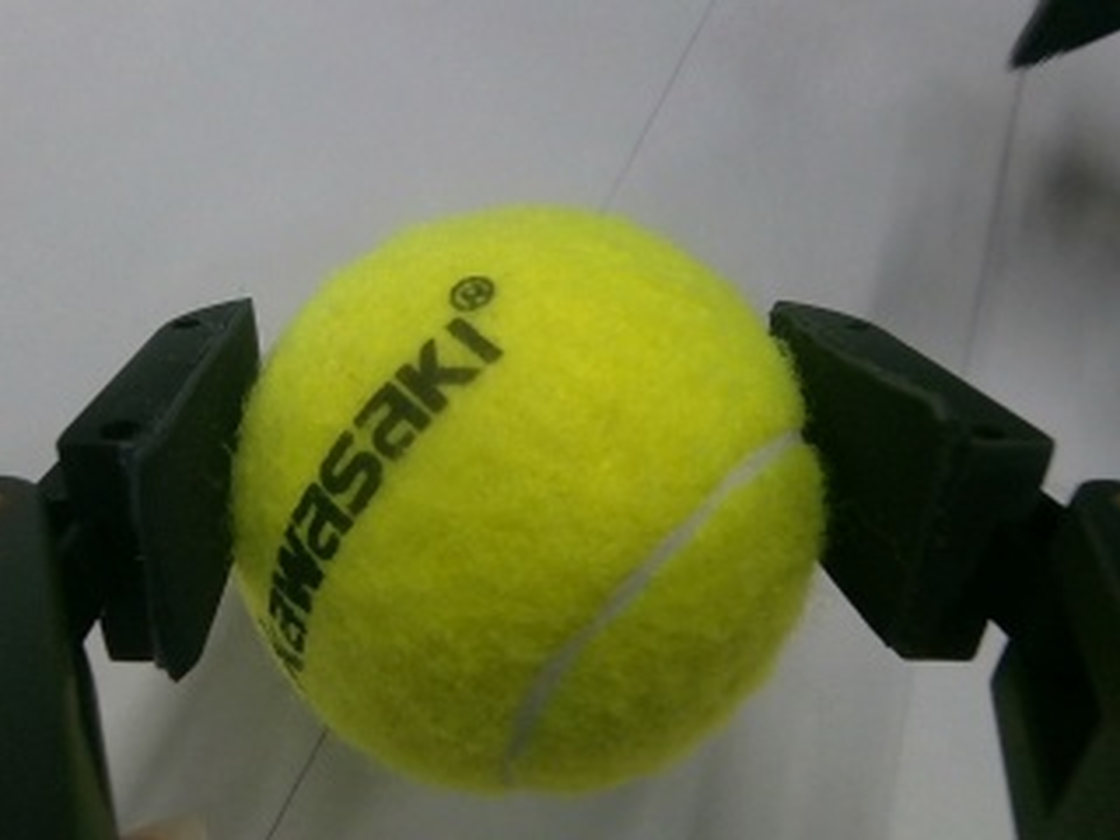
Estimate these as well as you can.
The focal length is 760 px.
### the tennis ball at (530,484) how wide
6.4 cm.

### Depth reading at the tennis ball at (530,484)?
6.8 cm.

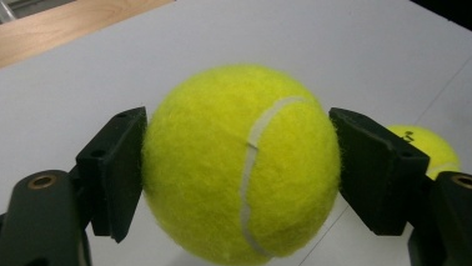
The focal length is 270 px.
### the fuzzy yellow tennis ball at (240,150) how wide
6.5 cm.

### Depth reading at the fuzzy yellow tennis ball at (240,150)?
7.7 cm.

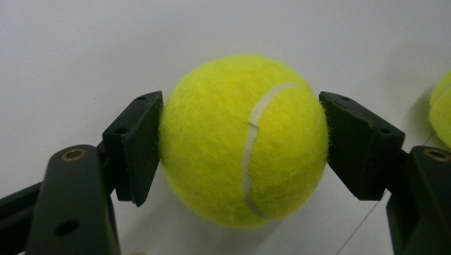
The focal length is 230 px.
### Depth reading at the tennis ball at (243,125)?
5.9 cm.

